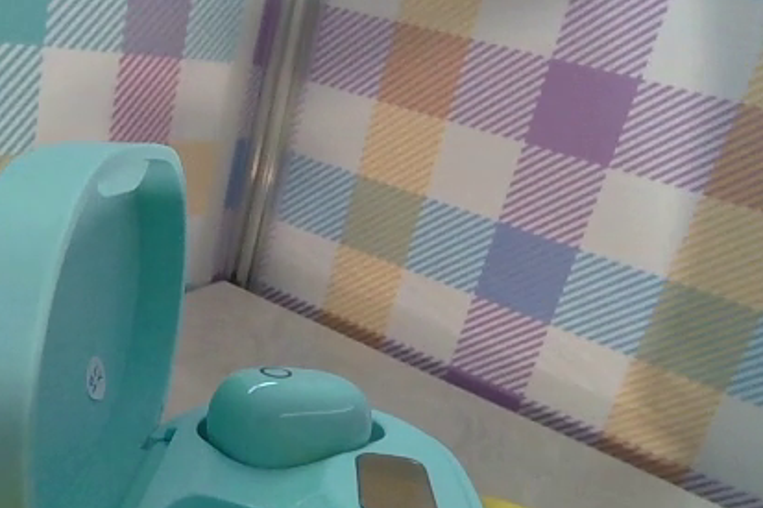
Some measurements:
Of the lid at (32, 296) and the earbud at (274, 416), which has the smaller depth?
the lid
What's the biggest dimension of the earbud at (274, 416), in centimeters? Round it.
approximately 2cm
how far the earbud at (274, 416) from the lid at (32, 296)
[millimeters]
approximately 41mm
